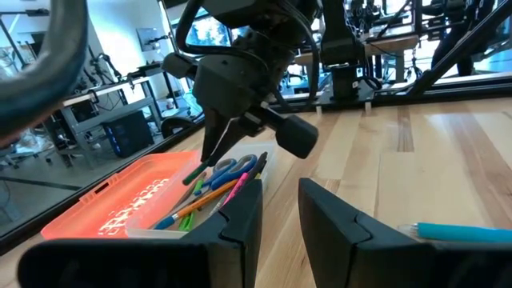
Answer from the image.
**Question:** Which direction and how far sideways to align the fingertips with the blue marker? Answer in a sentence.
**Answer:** The side-to-side move that centers the gripper on the blue marker is 6.1 inches to the right.

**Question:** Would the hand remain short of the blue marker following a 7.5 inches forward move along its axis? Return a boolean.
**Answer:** false

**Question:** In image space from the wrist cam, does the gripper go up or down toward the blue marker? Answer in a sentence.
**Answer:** For the jaws to point directly at the blue marker, the camera frame direction is down.

